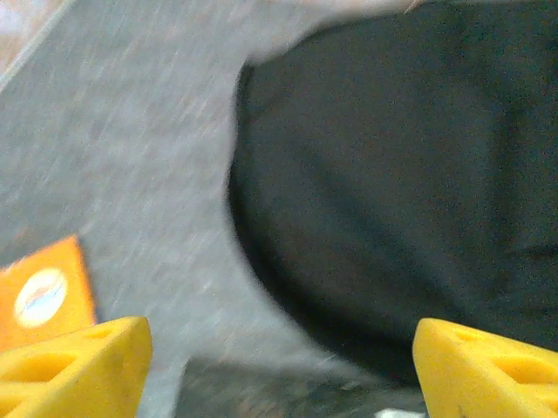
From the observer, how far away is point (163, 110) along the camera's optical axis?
42.5 cm

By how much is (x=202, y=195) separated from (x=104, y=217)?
11.4 centimetres

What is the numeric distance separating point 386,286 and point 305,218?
0.080m

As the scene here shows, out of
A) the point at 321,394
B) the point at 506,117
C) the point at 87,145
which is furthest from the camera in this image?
the point at 87,145

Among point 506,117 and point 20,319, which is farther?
point 20,319

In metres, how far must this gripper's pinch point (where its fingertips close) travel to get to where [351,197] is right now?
0.171

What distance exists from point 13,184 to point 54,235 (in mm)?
100

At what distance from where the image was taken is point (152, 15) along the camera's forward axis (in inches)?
19.52

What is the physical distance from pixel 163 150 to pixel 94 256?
140 mm

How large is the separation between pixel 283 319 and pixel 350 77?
217 mm

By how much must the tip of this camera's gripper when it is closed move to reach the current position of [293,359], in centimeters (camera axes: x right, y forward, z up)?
(0.9, 20.7, -10.0)

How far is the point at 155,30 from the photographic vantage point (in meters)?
0.482

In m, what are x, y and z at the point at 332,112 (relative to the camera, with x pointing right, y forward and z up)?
(0.038, 0.259, 0.071)

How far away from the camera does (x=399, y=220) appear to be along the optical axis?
0.796 ft

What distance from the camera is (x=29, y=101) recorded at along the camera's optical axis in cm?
45.9

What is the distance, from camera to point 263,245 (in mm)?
272

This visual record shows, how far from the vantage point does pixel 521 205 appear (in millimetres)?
229

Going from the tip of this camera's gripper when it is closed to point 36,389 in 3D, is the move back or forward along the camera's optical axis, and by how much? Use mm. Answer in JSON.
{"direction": "back", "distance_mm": 35}

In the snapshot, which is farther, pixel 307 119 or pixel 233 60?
pixel 233 60

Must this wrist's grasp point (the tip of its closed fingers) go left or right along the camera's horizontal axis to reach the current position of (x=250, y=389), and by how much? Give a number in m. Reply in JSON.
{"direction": "left", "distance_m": 0.027}

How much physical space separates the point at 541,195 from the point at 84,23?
611 mm

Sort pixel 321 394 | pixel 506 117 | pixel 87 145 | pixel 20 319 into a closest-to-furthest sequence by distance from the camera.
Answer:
1. pixel 506 117
2. pixel 321 394
3. pixel 20 319
4. pixel 87 145

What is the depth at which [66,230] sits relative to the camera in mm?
376

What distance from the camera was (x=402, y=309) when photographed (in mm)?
253

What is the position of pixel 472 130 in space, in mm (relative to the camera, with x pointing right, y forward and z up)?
(139, 247, 56)

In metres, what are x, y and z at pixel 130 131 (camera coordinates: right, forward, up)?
(-0.188, 0.419, 0.093)

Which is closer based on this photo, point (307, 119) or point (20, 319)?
point (307, 119)
